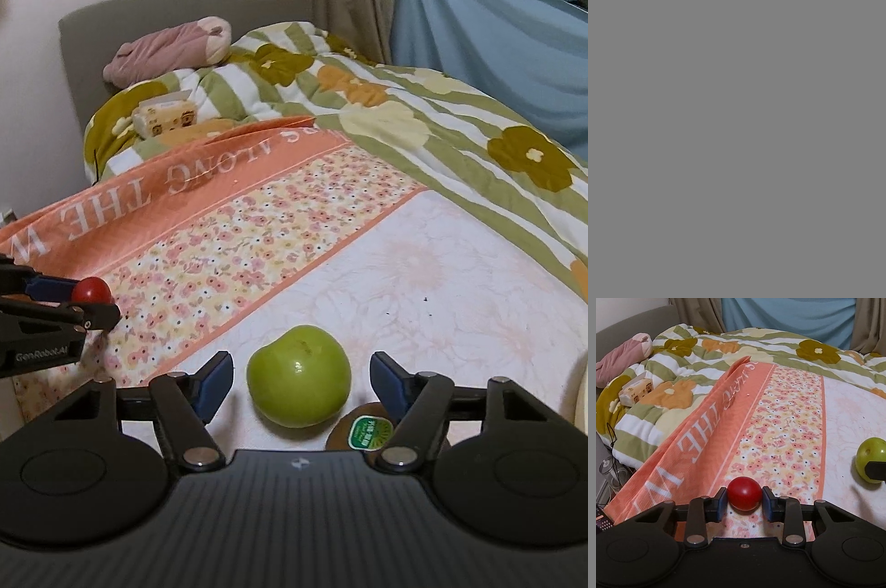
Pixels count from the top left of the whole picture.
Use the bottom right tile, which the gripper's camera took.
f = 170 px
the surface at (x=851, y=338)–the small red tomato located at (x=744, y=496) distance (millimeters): 1610
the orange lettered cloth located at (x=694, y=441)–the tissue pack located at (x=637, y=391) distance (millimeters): 582
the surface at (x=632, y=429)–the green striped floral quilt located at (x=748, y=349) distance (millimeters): 718
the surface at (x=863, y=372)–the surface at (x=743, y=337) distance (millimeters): 824
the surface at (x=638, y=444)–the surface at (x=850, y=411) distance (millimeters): 599
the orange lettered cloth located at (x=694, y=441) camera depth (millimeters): 160
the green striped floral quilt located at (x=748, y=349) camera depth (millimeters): 837
